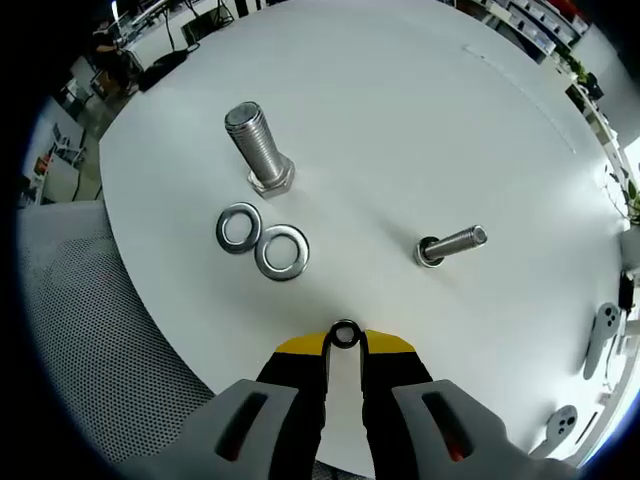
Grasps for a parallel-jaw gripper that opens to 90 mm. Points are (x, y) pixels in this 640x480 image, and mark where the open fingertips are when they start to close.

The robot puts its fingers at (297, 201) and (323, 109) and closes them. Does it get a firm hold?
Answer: No

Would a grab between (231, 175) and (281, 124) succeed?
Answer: Yes

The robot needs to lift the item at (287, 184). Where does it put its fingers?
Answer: [[212, 174], [308, 126]]

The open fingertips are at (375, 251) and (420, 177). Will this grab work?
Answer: No

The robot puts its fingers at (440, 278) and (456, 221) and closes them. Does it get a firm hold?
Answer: Yes

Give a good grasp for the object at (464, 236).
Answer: [[433, 220], [460, 271]]

